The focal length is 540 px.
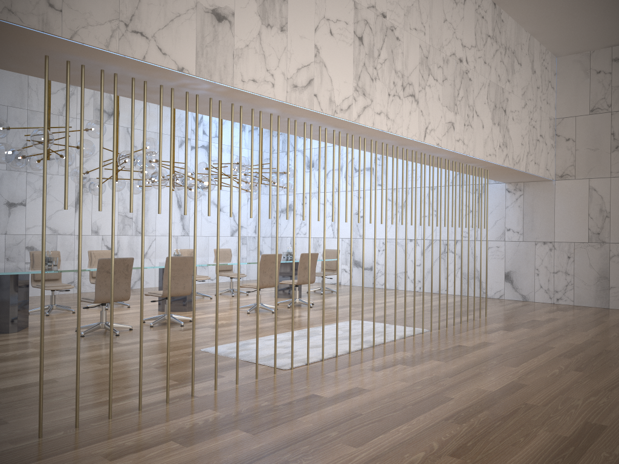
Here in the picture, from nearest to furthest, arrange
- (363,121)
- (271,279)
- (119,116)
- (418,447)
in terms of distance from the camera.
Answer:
(418,447), (363,121), (271,279), (119,116)

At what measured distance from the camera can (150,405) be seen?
13.5 feet

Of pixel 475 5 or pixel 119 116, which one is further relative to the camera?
pixel 119 116

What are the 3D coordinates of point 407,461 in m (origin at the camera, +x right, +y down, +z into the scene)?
(0.57, 1.35, 3.15)

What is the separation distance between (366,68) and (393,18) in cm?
88

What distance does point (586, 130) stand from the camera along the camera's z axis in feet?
34.5

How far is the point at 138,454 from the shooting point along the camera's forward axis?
3.20 metres

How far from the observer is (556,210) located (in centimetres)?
1084

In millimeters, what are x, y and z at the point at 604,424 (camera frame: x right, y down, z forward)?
(2105, 1373, 3822)

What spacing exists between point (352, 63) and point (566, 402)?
371 cm

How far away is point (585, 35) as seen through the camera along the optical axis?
9681 millimetres

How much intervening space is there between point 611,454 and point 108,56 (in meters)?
4.10

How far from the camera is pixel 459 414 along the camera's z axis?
157 inches

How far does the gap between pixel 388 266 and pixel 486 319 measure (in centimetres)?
484

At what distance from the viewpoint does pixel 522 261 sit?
36.9 ft

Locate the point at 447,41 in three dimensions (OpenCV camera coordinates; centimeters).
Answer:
(183, -254, 715)

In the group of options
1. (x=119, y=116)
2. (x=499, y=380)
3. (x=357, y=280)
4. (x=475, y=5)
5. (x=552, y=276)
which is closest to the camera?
(x=499, y=380)

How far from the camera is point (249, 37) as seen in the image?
4.42m

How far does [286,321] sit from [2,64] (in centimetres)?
535

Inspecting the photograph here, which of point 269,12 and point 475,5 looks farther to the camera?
point 475,5

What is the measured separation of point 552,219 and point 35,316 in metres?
9.66

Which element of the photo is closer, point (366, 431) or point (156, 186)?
point (366, 431)

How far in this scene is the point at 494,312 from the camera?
9.45 meters
